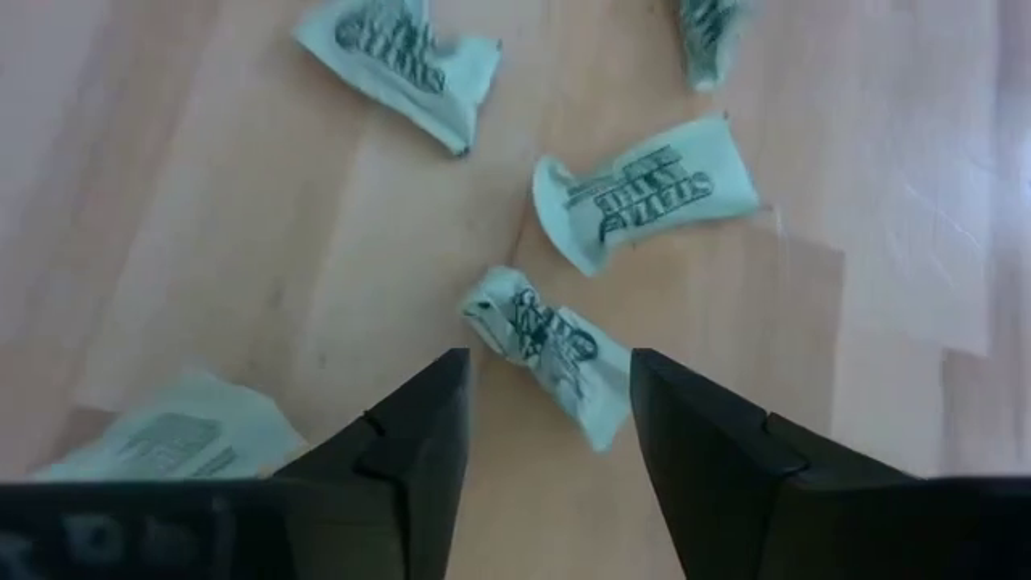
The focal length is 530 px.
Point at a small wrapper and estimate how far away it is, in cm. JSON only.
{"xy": [674, 184], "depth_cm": 13.6}
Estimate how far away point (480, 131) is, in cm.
13.6
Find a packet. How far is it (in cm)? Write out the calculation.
Pixel: (538, 335)
Endpoints: (534, 374), (586, 321)
Apparent size = sqrt((586 - 534)^2 + (374 - 321)^2) = 74 px
Physical size ≈ 1.8 cm
Depth = focal length * physical size / apparent size = 530 * 1.8 / 74 = 12.9 cm
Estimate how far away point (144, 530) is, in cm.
3.6
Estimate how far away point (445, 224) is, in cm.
13.0
